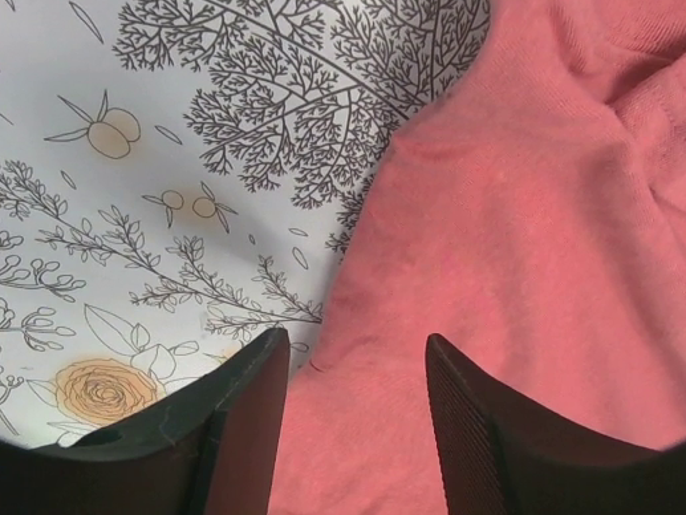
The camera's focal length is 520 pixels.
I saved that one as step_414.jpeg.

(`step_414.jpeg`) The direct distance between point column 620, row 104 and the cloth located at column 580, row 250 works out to 5.1 centimeters.
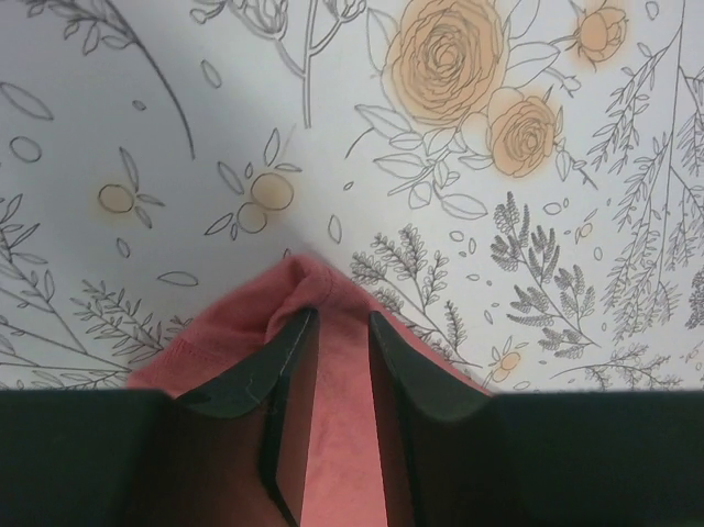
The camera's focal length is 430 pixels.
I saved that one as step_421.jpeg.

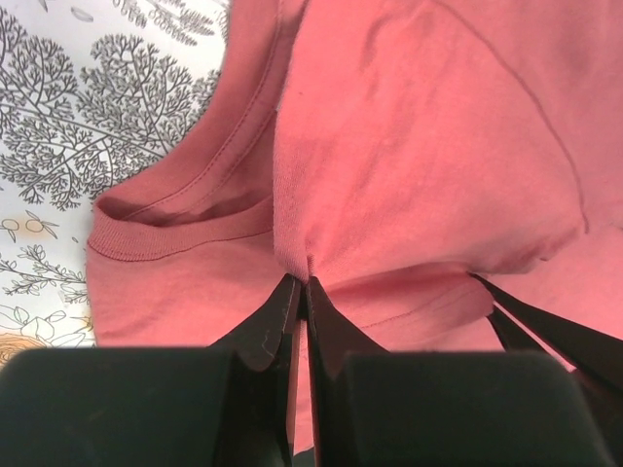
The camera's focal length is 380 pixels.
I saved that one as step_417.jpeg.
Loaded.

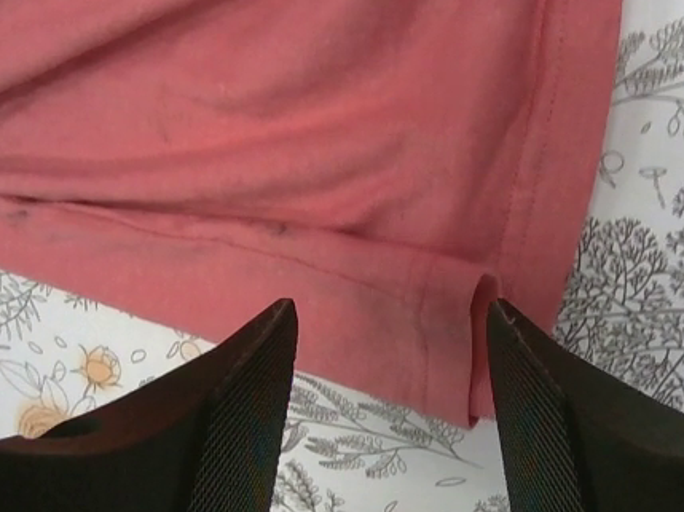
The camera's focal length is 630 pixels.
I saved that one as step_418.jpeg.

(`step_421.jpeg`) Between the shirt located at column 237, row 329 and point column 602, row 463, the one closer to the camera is point column 602, row 463.
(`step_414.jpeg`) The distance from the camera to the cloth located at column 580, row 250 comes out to 16.7 centimeters.
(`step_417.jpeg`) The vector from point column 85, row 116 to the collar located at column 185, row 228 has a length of 6.4 centimeters.
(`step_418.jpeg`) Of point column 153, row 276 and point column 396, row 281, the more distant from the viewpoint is point column 153, row 276.
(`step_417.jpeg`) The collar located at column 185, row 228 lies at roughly 18.6 centimeters from the camera.
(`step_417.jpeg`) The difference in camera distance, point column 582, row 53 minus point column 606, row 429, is 3.6 centimeters.
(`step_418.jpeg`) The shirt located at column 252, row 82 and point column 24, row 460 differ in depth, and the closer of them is point column 24, row 460.
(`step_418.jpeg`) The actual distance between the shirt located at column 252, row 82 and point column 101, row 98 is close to 6.1 centimeters.
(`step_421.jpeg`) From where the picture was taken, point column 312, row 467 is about 17.8 centimeters away.
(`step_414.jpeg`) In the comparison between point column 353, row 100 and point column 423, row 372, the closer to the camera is point column 353, row 100.
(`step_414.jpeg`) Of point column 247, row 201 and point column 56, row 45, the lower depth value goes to point column 56, row 45.
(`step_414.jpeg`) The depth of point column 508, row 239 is 16.2 centimeters.
